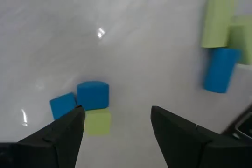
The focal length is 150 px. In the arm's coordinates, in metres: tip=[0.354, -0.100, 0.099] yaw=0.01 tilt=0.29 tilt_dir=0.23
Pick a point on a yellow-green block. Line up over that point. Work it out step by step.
Yellow-green block: pixel (97, 122)
Going straight down, the gripper lands at: (96, 84)
Error right in the image ~ -0.001 m
Error up in the image ~ -0.044 m
Image right, in the arm's axes = (cos(yaw), sin(yaw)) = (cos(0.01), sin(0.01)) = (1.000, 0.010)
Image up, in the arm's axes = (-sin(yaw), cos(yaw)) = (-0.010, 1.000)
Move = error right * image right + error up * image up = -0.001 * (1.000, 0.010) + (-0.044) * (-0.010, 1.000) = (-0.001, -0.044) m
New position = tip + move = (0.354, -0.100) + (-0.001, -0.044) = (0.353, -0.144) m
Length of the move = sqrt((-0.001)**2 + (-0.044)**2) = 0.044 m
Lined up before moving (within 0.02 m)? 0.044 >= 0.02, so no
